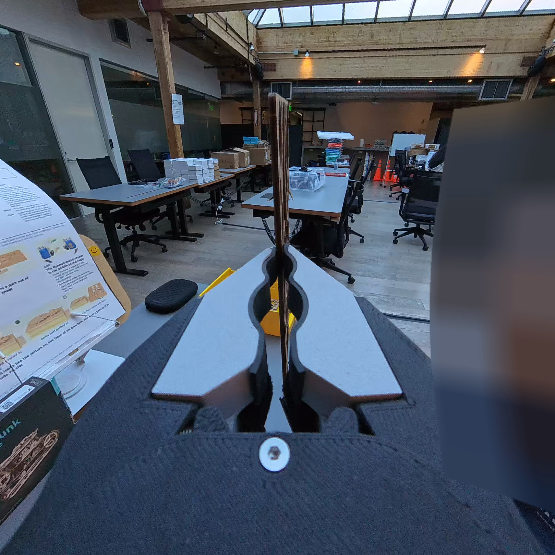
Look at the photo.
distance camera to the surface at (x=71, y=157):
4.22 m
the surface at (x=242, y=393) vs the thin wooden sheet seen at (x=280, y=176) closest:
The surface at (x=242, y=393)
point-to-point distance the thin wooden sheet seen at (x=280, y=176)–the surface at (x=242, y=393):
0.09 m
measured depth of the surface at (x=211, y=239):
3.67 m
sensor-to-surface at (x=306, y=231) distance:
2.57 m
